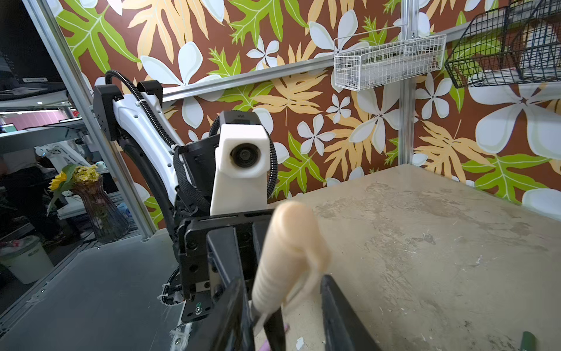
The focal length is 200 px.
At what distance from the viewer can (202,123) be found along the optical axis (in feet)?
2.103

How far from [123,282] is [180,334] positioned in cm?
27.3

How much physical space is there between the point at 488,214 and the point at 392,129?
0.414 metres

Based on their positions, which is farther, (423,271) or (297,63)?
(297,63)

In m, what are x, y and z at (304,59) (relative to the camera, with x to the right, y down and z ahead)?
(0.080, -0.349, 0.641)

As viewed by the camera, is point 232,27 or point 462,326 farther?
point 232,27

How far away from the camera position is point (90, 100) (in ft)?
1.815

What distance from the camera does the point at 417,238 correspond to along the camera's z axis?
0.444 meters

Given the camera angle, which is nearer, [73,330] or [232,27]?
[73,330]

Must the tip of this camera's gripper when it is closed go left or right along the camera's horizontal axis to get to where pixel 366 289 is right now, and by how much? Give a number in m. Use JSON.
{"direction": "right", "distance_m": 0.160}

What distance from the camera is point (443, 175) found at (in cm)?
68.8

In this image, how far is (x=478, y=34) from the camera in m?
0.486

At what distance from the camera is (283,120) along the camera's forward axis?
2.267 ft

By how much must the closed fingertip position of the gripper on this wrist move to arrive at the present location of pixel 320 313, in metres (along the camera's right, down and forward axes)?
(0.072, 0.177, 0.249)

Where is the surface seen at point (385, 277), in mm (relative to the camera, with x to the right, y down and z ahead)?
(202, 185, 378)

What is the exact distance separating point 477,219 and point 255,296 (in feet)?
1.981

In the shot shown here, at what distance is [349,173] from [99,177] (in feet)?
2.997

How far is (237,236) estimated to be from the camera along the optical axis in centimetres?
16.0

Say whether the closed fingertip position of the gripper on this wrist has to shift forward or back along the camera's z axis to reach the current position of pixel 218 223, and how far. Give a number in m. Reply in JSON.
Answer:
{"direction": "forward", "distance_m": 0.063}

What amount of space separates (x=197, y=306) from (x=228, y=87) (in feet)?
1.765

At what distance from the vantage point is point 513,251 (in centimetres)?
37.0

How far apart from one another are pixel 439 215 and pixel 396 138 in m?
0.394

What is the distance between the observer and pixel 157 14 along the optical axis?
1.748 ft

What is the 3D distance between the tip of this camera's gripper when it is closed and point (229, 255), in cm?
5.0

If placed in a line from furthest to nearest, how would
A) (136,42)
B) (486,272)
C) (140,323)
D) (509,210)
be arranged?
(136,42) → (509,210) → (140,323) → (486,272)

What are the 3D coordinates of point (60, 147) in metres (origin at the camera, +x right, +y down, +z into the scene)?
(-0.973, -0.111, 0.874)

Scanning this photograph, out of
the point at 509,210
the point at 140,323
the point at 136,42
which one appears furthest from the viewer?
the point at 136,42
